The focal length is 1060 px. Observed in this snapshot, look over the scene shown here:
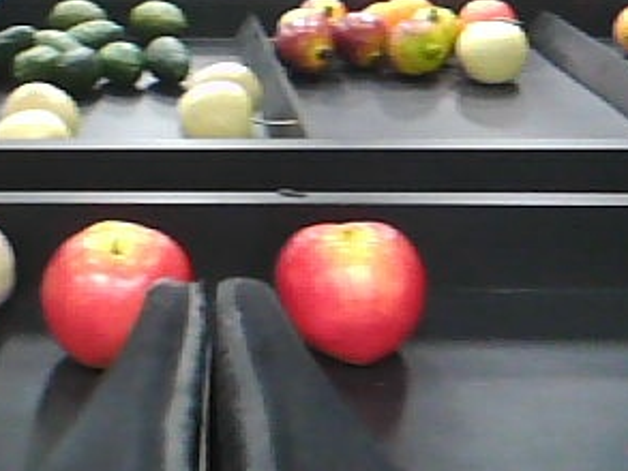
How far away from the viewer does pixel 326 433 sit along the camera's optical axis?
3.48 inches

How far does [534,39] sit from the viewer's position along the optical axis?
1.536 m

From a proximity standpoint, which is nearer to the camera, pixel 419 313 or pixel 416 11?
pixel 419 313

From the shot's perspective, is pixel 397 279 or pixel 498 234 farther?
pixel 498 234

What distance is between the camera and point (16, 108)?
3.327 feet

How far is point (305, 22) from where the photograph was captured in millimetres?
1357

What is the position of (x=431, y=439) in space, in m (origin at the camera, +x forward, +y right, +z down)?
(0.647, 0.067, 0.117)

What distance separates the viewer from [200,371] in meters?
0.098

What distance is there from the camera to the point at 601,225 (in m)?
0.822

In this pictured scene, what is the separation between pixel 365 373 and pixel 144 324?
2.017ft

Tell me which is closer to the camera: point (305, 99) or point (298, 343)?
point (298, 343)

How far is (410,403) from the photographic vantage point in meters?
0.683

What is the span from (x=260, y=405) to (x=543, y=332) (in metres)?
0.704

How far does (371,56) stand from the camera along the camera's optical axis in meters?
1.383

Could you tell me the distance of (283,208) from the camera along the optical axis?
79.4cm

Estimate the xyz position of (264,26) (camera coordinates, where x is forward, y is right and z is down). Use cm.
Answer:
(153.6, -7.1, -30.6)

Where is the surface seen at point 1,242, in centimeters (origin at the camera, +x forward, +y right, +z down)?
(75.9, -22.6, 0.7)

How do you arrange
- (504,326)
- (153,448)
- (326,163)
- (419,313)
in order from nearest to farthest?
1. (153,448)
2. (419,313)
3. (504,326)
4. (326,163)

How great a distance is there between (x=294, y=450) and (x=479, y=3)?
1.471 m

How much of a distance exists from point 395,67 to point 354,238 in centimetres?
72.9

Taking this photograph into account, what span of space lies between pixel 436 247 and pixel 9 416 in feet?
1.110

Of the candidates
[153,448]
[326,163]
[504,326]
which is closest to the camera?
[153,448]

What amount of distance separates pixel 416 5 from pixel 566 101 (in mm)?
286
